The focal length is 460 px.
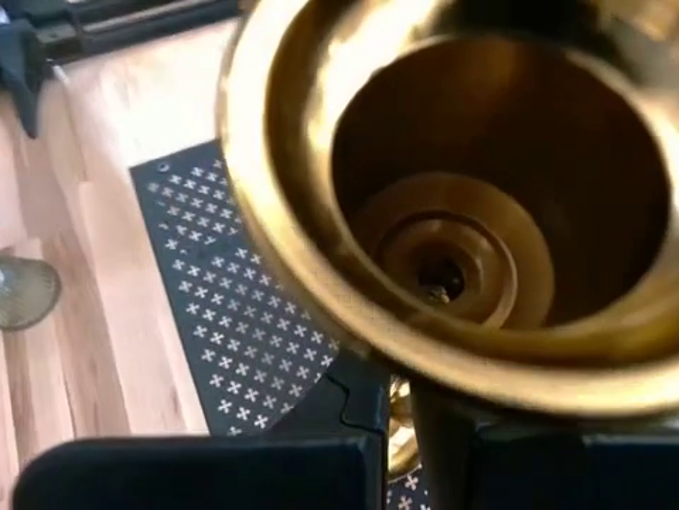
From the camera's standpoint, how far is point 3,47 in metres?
0.347

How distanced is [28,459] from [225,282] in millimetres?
251

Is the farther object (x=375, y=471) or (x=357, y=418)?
(x=357, y=418)

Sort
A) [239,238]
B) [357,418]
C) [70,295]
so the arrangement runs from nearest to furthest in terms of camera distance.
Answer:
1. [357,418]
2. [239,238]
3. [70,295]

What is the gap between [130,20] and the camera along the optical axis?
57.2cm

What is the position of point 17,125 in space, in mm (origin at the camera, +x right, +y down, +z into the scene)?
(-359, -144, 524)

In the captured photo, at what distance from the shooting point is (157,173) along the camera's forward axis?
329 mm

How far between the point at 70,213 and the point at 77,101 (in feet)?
0.489

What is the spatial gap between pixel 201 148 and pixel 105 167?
8.71 inches

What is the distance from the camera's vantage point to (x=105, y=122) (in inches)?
20.66

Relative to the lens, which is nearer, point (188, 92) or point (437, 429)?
point (437, 429)

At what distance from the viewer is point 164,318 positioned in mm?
431

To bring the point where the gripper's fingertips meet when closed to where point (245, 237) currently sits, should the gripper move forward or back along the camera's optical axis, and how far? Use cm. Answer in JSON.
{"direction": "forward", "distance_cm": 20.1}

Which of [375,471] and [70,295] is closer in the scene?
[375,471]

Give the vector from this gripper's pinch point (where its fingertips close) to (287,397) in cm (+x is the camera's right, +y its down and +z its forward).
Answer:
(-4.5, 6.4, 15.9)

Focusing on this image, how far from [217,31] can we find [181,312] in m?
0.433

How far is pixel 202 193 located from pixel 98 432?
23.1cm

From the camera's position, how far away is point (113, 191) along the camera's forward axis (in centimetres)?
48.7

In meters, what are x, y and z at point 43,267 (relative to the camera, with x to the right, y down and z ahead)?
(-0.280, 0.011, 0.443)

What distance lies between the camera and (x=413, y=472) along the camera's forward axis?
0.247 meters

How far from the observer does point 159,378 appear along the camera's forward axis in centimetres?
40.8

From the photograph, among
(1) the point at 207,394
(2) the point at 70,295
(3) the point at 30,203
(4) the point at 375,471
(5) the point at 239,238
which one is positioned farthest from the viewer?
(3) the point at 30,203

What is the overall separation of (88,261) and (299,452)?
485 millimetres

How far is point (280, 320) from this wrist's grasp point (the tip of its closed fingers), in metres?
0.186

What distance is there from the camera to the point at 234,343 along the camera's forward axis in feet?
0.919

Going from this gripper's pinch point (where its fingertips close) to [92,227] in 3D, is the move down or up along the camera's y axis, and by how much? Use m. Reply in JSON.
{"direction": "up", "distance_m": 0.047}

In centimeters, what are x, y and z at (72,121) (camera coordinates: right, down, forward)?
(-30.0, -15.0, 52.6)
